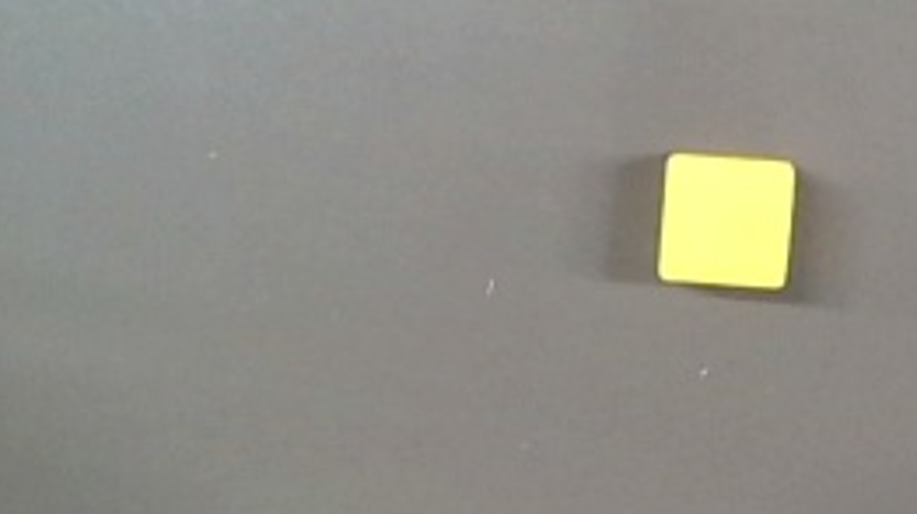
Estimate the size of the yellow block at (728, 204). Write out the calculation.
Physical span ≈ 4.9 cm
Opposite edges: (723, 283), (732, 157)
Span in pixels = √((732 − 723)² + (283 − 157)²) = 126 px
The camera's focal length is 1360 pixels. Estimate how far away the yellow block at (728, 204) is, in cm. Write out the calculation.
Distance from the camera = focal length × physical span ÷ span in pixels = 1360 × 4.9 ÷ 126 = 52.9 cm
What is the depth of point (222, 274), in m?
0.582
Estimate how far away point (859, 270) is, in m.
0.573
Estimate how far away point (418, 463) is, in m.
0.590
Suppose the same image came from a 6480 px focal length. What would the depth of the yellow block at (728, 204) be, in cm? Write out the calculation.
Distance from the camera = focal length × physical span ÷ span in pixels = 6480 × 4.9 ÷ 126 = 252.0 cm
